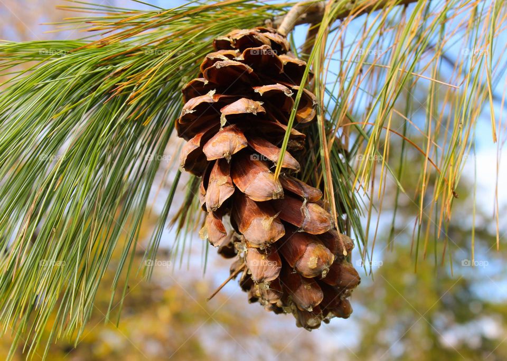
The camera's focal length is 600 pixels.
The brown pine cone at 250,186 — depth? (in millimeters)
Its depth is about 272 millimeters.

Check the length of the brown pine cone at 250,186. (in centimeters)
It's 14.5 centimeters long.

